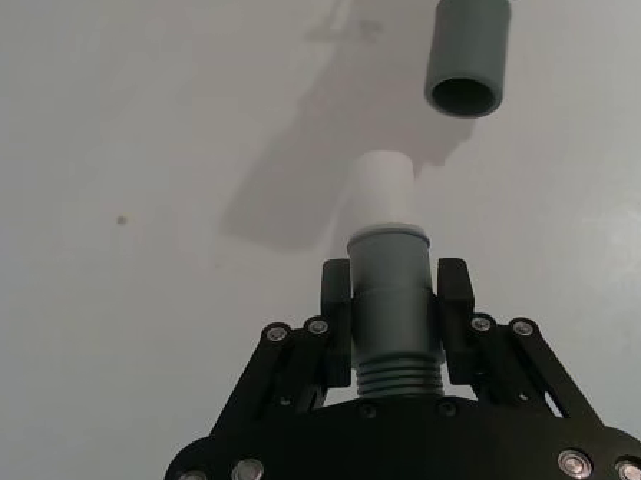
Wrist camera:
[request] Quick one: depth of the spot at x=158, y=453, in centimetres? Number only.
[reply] 23.8
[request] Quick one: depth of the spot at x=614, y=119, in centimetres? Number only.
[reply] 27.4
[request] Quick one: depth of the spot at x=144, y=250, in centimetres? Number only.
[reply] 28.2
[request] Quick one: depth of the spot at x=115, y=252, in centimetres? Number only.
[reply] 28.2
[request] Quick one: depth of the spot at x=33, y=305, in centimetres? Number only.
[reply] 27.1
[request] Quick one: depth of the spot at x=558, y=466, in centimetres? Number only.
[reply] 9.5
